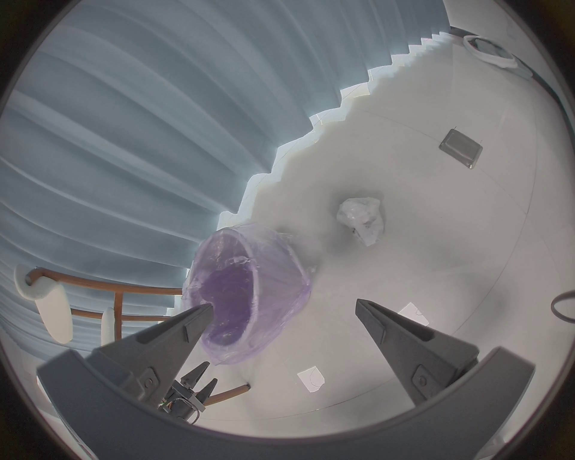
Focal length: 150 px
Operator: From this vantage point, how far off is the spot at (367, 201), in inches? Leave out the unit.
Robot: 13.2
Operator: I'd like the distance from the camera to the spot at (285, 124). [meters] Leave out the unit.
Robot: 0.499
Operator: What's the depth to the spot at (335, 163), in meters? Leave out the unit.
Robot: 0.470
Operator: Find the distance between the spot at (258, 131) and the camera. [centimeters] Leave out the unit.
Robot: 49.8
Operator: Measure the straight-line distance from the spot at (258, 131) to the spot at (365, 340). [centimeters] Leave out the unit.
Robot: 70.8
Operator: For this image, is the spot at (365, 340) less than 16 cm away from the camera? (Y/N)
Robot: N
